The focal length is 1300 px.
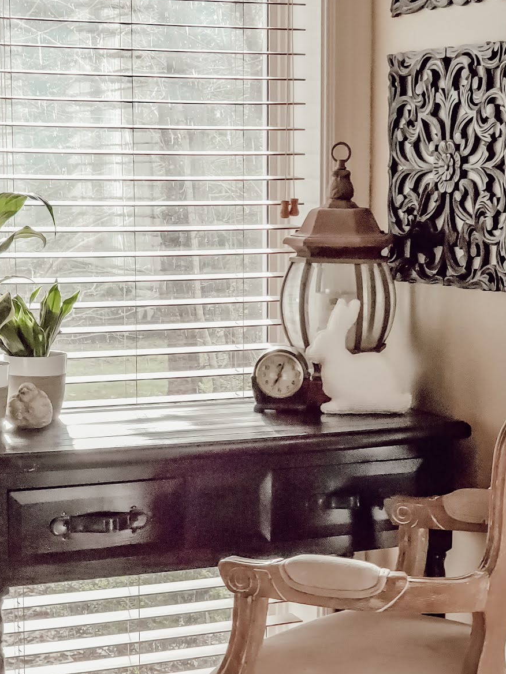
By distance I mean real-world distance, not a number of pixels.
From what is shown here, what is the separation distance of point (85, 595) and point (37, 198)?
2.75ft

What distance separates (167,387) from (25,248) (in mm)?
419

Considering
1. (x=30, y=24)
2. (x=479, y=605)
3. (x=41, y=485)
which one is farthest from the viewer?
(x=30, y=24)

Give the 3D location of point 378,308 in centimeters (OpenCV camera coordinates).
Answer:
(25, -6, 257)

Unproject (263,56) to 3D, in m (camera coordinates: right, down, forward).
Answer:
(0.02, -0.60, 2.85)

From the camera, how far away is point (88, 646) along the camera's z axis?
265cm

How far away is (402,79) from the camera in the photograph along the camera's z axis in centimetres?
267

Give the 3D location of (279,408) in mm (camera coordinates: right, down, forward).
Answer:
(51, 139, 2518)

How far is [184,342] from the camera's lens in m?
2.78

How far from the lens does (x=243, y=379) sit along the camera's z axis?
284 centimetres

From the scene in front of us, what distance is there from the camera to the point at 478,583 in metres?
1.76

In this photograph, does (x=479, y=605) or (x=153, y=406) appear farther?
(x=153, y=406)

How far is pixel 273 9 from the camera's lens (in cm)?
284

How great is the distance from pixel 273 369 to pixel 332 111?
612mm

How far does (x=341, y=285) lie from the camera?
257 centimetres

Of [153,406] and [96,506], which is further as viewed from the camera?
[153,406]

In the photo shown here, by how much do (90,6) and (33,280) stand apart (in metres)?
0.56

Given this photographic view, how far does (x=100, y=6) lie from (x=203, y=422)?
2.92 feet

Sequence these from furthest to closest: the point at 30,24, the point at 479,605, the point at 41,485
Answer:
the point at 30,24, the point at 41,485, the point at 479,605

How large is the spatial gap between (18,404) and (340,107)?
3.24ft

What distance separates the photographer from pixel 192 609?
2.75m

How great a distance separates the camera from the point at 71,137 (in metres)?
2.66

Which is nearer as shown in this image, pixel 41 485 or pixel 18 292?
pixel 41 485
